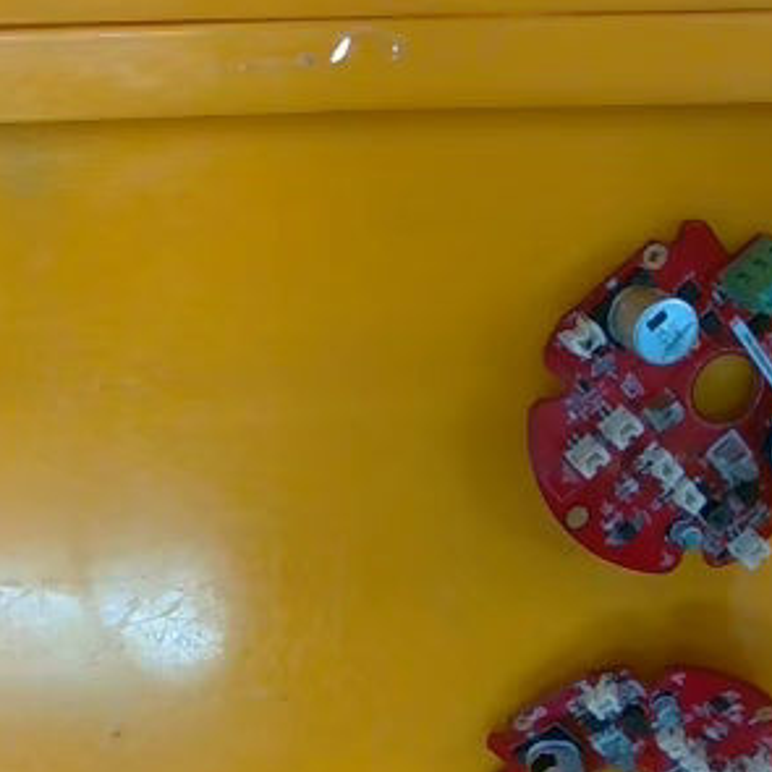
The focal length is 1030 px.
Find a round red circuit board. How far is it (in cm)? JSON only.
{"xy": [642, 446], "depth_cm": 26.0}
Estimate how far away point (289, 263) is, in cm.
25.1
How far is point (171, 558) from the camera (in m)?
0.28
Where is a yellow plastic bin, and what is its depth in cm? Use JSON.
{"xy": [124, 257], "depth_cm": 24.8}
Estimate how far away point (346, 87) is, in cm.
17.2
